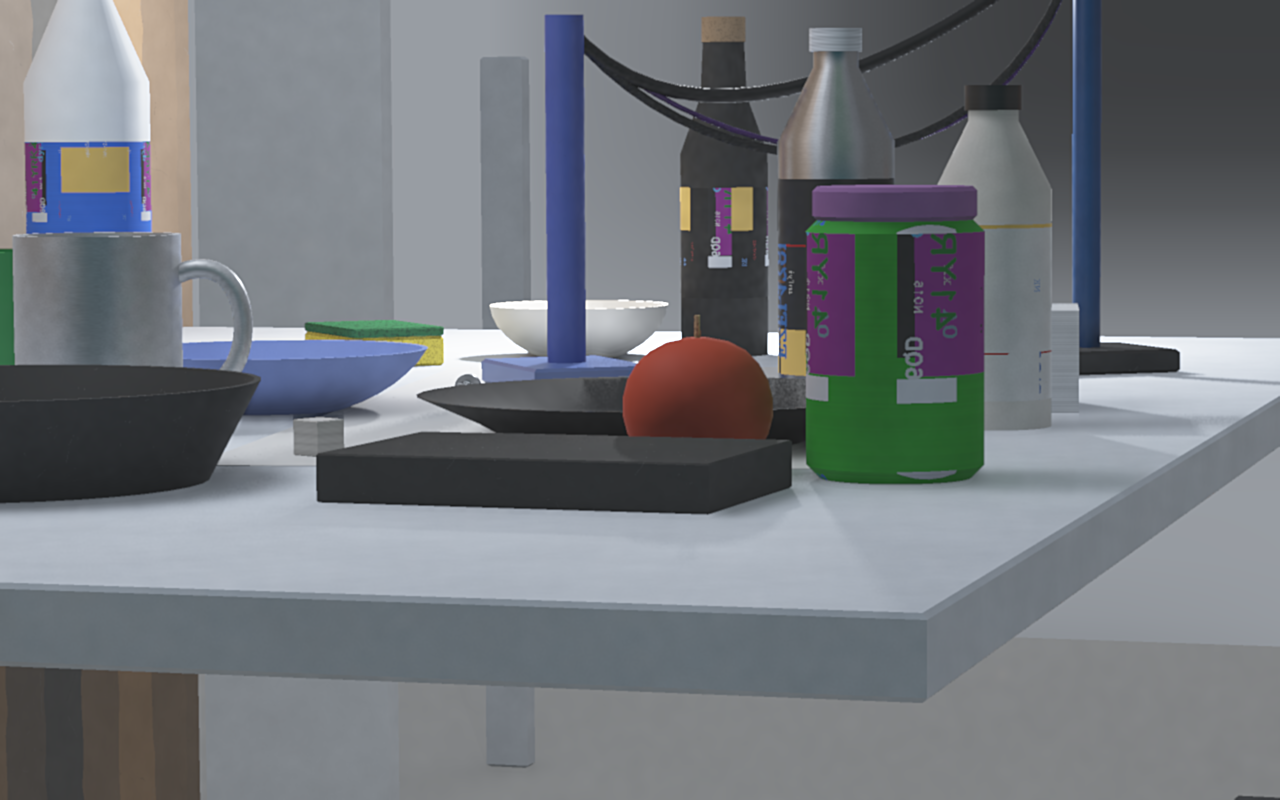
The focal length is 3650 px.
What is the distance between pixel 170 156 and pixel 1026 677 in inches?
136.78

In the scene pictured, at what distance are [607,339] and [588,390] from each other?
521 millimetres

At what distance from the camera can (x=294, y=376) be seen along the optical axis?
1965 mm

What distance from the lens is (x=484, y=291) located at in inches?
206.81

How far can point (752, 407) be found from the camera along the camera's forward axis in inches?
63.98

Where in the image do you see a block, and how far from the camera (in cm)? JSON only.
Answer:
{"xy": [317, 435], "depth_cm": 174.9}

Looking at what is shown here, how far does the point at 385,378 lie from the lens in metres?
2.01

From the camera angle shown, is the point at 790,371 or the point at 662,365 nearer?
the point at 662,365

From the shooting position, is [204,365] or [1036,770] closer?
[204,365]

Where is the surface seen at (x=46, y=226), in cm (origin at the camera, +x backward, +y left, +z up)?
(-220.8, 35.9, 10.5)

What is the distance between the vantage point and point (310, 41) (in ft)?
14.74

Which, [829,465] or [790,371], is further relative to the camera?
[790,371]

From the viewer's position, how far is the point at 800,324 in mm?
2073

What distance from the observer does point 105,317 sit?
6.032 ft

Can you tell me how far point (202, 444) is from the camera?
5.251 feet

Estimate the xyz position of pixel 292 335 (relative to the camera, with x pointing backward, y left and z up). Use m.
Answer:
(-2.772, 0.264, 0.049)

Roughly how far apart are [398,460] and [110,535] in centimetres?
15.1

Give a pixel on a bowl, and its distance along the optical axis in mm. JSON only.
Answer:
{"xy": [603, 325], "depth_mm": 2442}

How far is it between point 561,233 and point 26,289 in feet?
1.42
